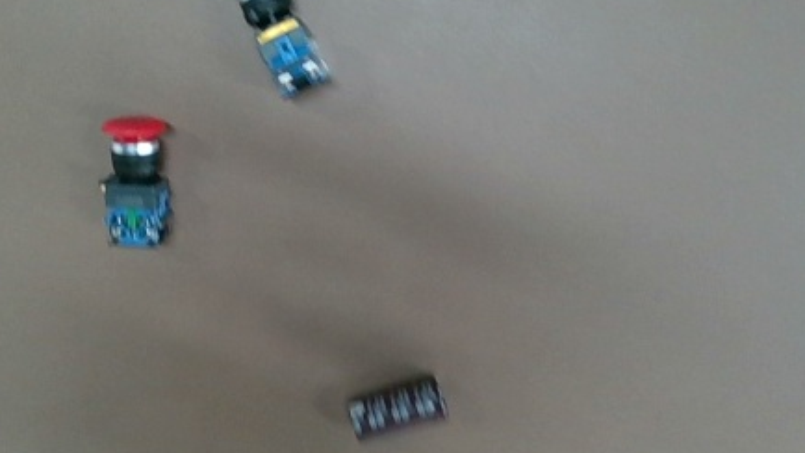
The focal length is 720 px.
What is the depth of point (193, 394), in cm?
50.6
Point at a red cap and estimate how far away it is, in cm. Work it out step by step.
Position in the image: (136, 129)
Endpoints: (102, 129), (169, 129)
Apparent size = 169 − 102 = 67 px
Real size ≈ 3.9 cm
Distance = focal length × real size / apparent size = 720 × 3.9 / 67 = 41.9 cm
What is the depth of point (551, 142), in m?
0.442
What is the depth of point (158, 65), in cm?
44.9
